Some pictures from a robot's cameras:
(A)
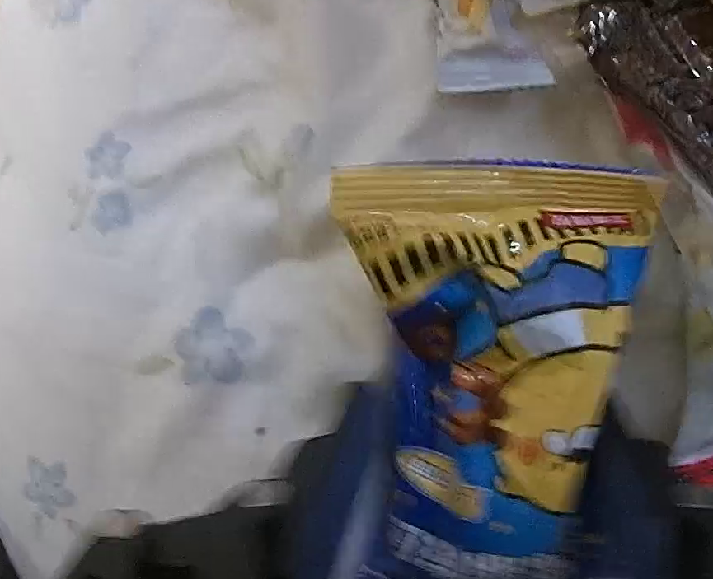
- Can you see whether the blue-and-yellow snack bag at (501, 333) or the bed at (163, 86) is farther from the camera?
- The bed
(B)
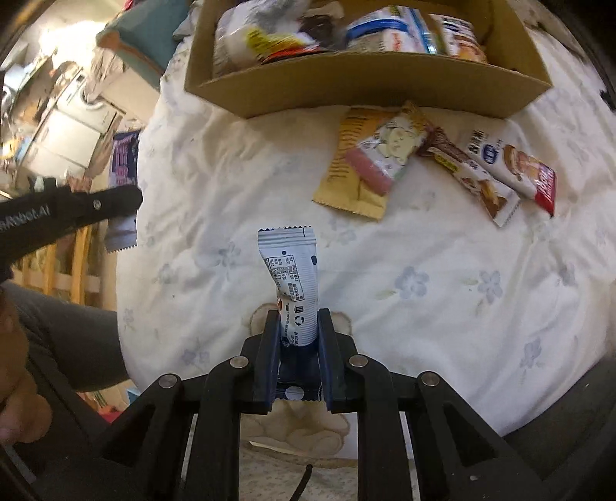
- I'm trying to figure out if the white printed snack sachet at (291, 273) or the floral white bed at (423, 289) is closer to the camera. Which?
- The white printed snack sachet
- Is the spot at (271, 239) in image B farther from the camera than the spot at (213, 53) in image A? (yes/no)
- No
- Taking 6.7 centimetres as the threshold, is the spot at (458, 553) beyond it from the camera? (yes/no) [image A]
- Yes
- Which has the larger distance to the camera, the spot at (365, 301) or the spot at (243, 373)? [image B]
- The spot at (365, 301)
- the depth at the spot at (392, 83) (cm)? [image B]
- 13.1 centimetres
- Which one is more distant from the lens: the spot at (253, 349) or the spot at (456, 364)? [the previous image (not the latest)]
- The spot at (253, 349)
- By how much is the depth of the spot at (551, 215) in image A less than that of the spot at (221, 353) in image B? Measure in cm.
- 8.6 centimetres
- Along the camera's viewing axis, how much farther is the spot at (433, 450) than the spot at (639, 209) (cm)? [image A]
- 2.2 centimetres
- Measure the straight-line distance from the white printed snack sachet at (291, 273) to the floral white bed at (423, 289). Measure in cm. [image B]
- 9.3 centimetres
